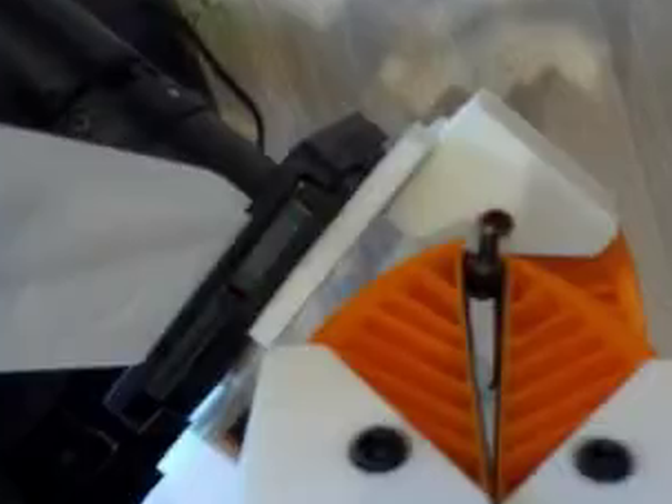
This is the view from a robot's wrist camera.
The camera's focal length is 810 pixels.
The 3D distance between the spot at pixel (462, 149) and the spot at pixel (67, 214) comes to 3.6in.
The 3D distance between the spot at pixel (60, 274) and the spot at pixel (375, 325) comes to 2.8in.
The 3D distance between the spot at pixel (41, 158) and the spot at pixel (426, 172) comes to 3.5in.
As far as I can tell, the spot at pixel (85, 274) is 7.8in from the camera.
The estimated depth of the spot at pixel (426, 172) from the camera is 8.2in.
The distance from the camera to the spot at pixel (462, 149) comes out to 8.1in.
